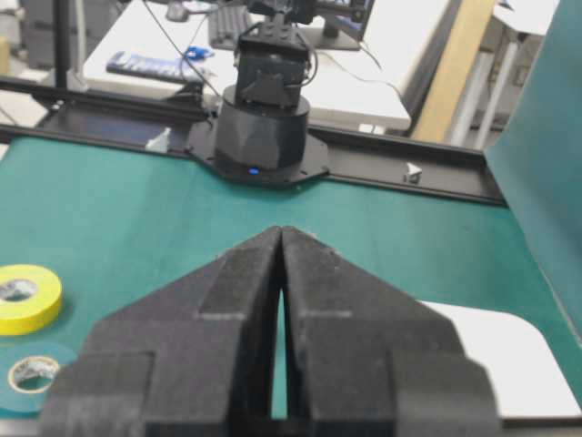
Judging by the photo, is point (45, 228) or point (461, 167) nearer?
point (45, 228)

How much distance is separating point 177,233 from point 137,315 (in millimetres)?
574

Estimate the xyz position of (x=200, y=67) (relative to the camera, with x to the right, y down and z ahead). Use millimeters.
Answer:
(-177, -315, 1176)

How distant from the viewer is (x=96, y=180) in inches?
28.40

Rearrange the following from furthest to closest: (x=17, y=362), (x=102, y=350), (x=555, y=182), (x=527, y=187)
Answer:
(x=527, y=187) → (x=555, y=182) → (x=17, y=362) → (x=102, y=350)

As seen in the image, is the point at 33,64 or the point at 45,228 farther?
the point at 33,64

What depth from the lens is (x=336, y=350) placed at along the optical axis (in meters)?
0.080

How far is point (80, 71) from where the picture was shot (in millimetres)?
957

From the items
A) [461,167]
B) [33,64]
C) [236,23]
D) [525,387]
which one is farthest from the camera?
[33,64]

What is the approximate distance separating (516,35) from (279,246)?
250.7cm

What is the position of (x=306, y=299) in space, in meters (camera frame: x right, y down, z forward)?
(0.003, 0.012, 0.098)

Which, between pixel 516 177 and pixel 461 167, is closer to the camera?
pixel 516 177

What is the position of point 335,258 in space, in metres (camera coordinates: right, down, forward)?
(0.010, 0.007, 0.124)

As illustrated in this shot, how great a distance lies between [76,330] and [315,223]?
1.058ft

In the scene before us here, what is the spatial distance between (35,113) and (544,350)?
33.77 inches

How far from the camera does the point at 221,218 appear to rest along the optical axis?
0.699 m

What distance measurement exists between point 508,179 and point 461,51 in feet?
5.080

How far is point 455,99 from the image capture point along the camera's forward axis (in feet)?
7.730

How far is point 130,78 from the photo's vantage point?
3.777ft

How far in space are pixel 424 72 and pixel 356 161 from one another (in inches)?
60.53

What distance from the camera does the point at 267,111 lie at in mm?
769

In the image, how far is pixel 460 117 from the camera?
2.611 meters

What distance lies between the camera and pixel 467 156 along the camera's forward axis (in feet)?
3.190
